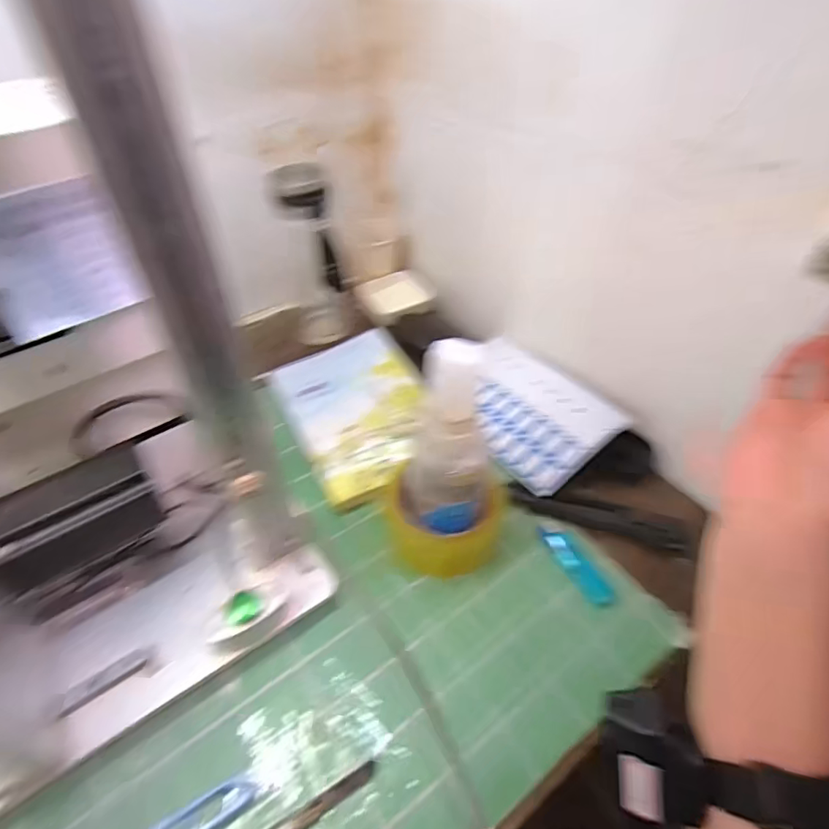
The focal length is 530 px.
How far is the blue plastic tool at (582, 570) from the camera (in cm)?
44.5
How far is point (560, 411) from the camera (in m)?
0.505
